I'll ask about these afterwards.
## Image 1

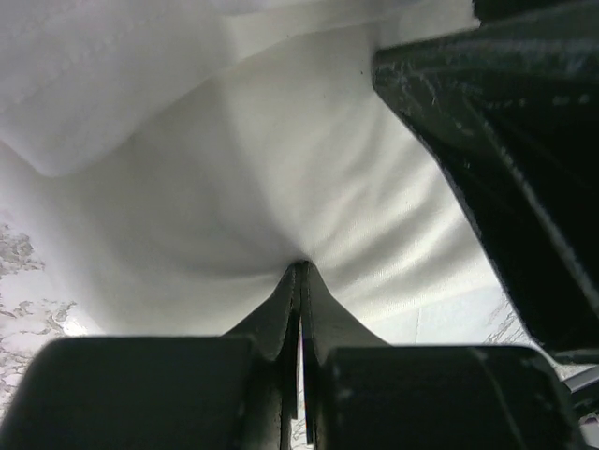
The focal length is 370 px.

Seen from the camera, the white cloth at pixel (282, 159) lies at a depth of 4.5 in.
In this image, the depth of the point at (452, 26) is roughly 4.3 in.
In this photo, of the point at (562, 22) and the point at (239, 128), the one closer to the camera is the point at (562, 22).
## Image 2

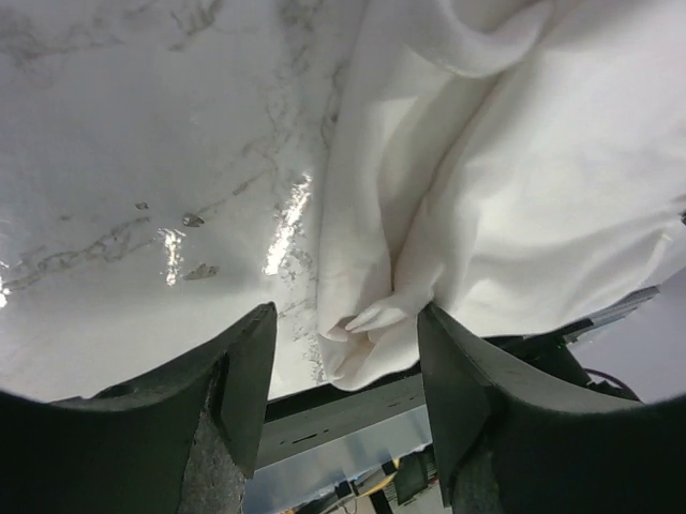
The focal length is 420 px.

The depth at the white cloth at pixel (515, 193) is 5.9 in.
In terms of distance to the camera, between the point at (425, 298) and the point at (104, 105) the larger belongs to the point at (425, 298).
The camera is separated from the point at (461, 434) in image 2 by 3.5 in.
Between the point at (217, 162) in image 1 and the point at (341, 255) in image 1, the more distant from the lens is the point at (341, 255) in image 1.
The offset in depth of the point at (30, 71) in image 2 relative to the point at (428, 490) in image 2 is -154.3 in.
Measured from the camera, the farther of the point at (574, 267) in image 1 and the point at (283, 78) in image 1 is the point at (283, 78) in image 1.
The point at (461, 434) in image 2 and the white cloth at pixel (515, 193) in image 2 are 3.6 in apart.
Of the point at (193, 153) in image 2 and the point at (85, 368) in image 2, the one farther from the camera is the point at (85, 368) in image 2.
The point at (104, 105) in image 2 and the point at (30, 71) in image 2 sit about 0.5 in from each other.
